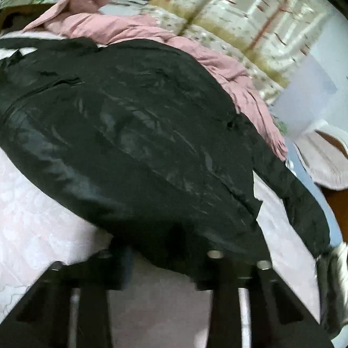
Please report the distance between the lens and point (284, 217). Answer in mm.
333

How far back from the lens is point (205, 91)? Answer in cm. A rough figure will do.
40

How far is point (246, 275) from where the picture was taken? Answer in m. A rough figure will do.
0.06

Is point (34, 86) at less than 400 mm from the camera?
Yes

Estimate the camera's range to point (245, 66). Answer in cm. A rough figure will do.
94

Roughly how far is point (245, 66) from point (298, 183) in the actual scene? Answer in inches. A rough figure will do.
38

